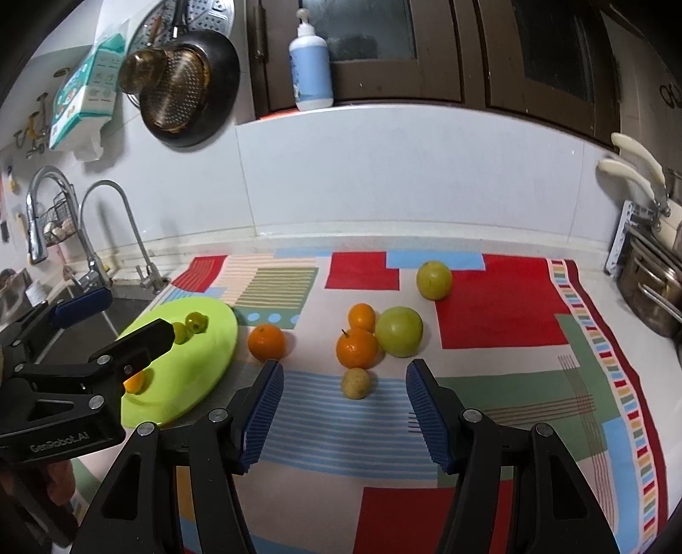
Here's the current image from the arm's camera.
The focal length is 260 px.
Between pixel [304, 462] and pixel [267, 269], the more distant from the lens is pixel [267, 269].
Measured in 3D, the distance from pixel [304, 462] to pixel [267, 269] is 31.6 centimeters.
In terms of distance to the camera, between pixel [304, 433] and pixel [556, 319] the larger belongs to pixel [556, 319].
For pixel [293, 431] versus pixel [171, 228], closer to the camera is pixel [293, 431].
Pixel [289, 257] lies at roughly 43.3 centimeters from the camera.
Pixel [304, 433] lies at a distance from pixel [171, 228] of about 51.4 centimeters.
